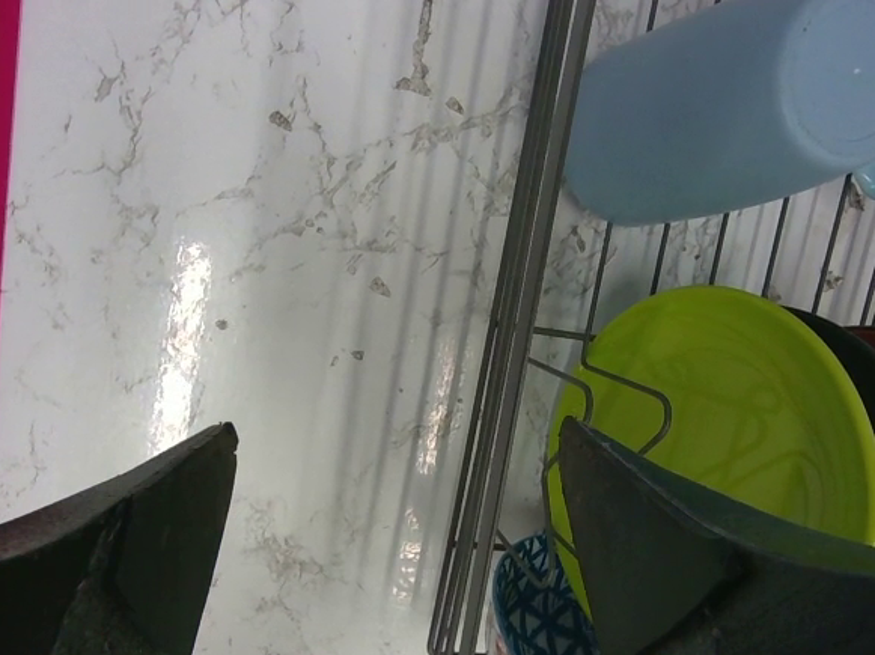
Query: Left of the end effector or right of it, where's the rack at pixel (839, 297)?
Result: Right
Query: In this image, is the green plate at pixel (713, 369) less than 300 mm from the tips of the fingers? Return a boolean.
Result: True
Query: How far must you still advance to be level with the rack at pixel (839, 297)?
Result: 0.15 m
